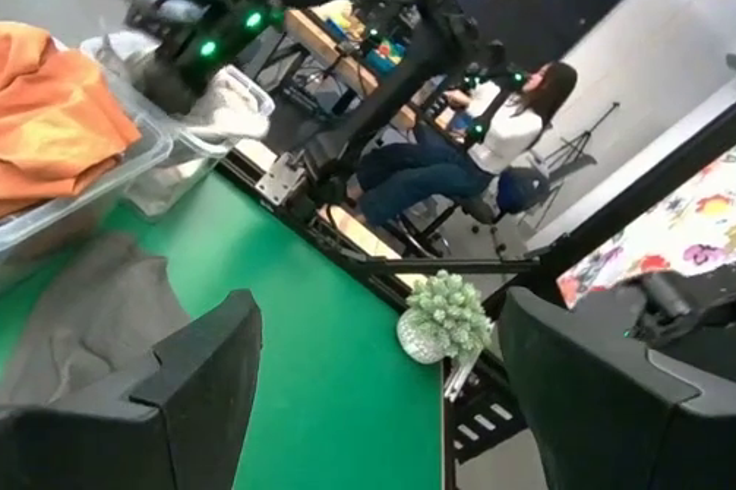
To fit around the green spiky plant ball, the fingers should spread 0.114 m.
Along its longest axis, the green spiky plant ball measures 0.172 m.
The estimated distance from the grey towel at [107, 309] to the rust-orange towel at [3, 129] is 0.198 m.
